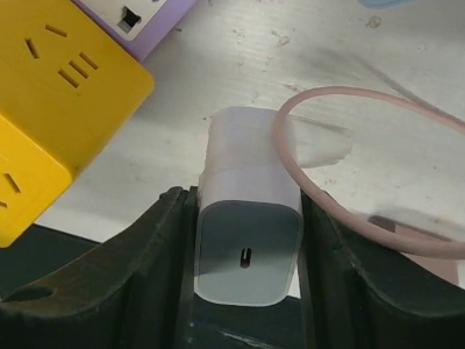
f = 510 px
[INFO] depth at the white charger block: 12.8 centimetres
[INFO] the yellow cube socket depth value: 14.6 centimetres
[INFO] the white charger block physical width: 2.5 centimetres
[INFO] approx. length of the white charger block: 5.7 centimetres
